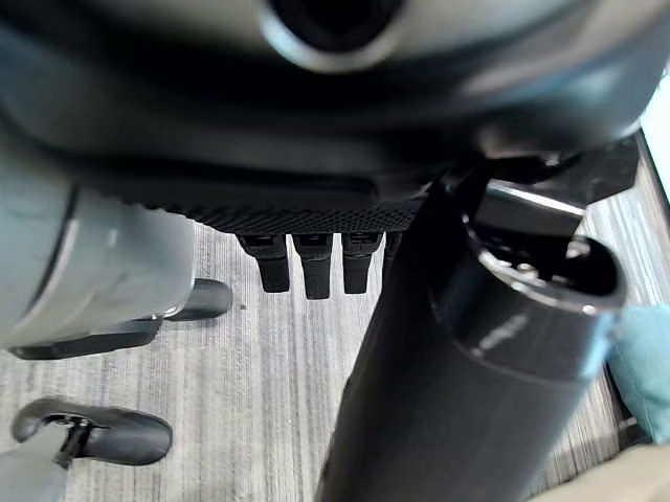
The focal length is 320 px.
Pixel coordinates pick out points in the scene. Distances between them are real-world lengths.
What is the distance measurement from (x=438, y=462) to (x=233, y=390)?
0.563 m

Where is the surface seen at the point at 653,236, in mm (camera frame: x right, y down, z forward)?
(989, -86, 1029)

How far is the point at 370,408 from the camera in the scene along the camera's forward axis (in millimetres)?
73

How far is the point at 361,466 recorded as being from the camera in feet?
0.238

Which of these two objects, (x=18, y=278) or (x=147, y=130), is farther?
(x=18, y=278)

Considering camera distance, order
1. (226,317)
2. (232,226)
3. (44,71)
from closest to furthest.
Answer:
(44,71) → (232,226) → (226,317)

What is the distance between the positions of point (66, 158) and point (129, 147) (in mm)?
11

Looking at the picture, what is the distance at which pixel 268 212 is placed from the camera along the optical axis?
7.6cm

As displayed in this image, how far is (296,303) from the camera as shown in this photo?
614mm

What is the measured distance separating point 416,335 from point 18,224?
0.384 ft

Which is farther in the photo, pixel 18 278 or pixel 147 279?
pixel 147 279

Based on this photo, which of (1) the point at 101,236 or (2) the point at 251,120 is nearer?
(2) the point at 251,120

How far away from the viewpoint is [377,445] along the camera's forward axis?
7.0 centimetres

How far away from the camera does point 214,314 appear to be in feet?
1.772

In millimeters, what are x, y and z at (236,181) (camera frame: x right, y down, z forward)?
(-21, -15, 59)

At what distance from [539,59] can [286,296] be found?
590 millimetres

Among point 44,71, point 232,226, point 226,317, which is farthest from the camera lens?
point 226,317

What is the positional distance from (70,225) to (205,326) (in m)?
0.485

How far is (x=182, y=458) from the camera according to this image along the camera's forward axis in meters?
0.509

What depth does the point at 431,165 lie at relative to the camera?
0.191ft

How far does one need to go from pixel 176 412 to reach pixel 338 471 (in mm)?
549

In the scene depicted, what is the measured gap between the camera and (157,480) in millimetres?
492

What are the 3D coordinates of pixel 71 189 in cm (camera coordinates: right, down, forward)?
(-8.7, -2.3, 9.9)
